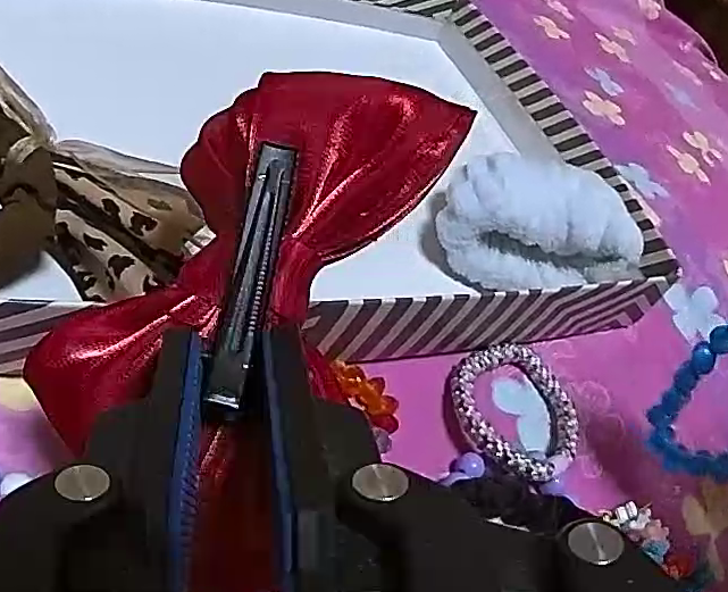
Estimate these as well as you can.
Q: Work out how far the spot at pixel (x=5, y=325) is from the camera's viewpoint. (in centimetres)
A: 15.4 cm
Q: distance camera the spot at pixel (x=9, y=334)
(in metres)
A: 0.157 m
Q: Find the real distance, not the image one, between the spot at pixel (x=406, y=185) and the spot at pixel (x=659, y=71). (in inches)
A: 22.8 in
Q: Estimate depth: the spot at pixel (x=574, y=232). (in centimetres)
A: 26.7 cm
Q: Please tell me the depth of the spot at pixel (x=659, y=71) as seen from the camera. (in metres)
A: 0.615 m
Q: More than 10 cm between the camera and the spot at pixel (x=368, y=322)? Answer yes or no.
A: yes
